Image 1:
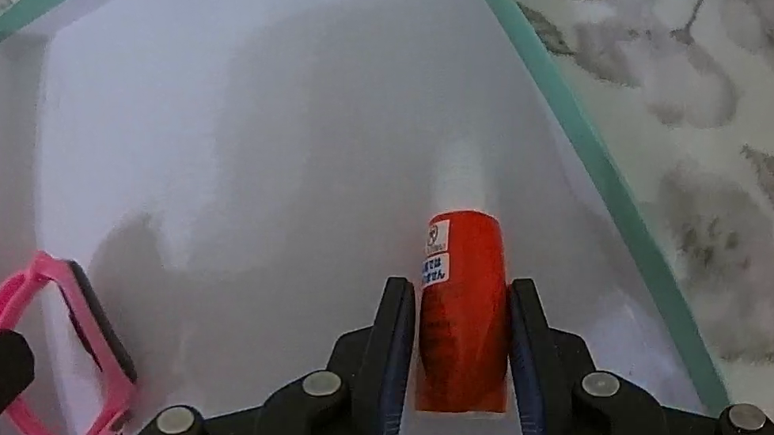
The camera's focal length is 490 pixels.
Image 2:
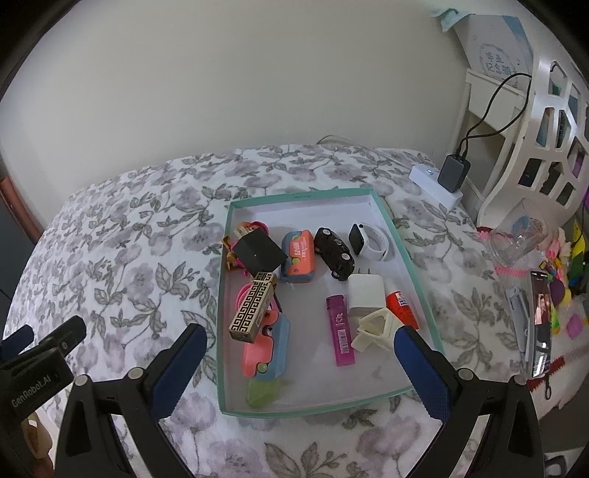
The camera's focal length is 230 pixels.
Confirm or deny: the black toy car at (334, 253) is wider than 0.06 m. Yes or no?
no
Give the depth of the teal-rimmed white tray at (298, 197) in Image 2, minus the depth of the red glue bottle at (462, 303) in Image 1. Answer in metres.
0.241
